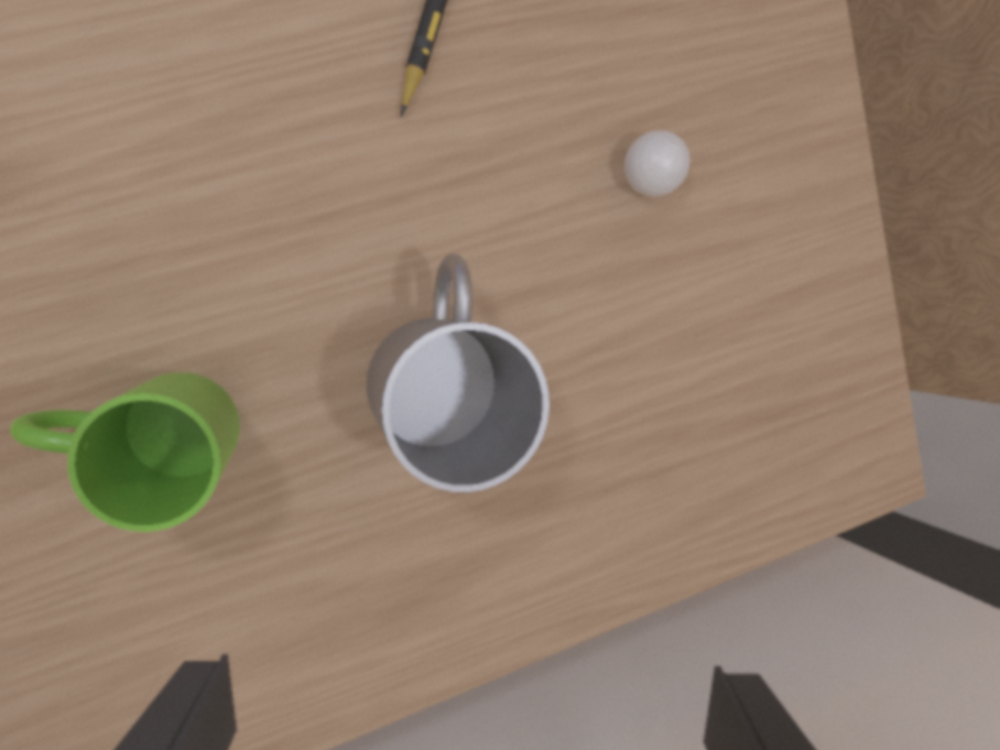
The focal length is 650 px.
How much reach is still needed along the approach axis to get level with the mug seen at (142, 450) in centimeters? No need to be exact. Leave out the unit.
26
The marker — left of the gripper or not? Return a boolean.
true
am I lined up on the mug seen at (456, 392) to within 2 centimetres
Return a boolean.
false
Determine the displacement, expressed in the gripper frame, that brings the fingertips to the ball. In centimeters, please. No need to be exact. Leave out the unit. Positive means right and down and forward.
(11, -9, 33)
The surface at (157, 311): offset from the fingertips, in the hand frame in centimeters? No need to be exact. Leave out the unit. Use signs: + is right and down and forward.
(-18, -1, 28)
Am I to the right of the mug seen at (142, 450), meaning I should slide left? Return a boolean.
true
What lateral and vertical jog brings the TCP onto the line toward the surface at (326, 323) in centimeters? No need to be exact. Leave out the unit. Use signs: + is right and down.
(-9, 0)
